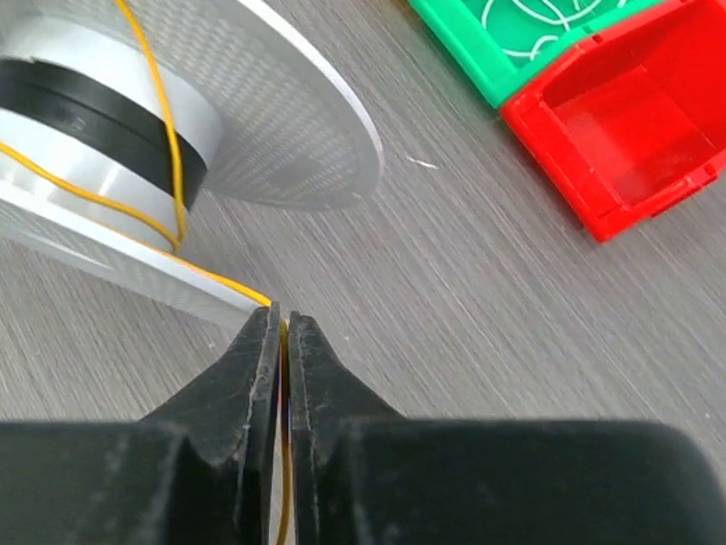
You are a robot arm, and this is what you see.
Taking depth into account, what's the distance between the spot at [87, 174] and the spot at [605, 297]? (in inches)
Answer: approx. 14.9 in
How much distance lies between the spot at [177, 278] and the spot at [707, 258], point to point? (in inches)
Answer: approx. 17.9 in
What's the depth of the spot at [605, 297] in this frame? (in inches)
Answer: approx. 17.5 in
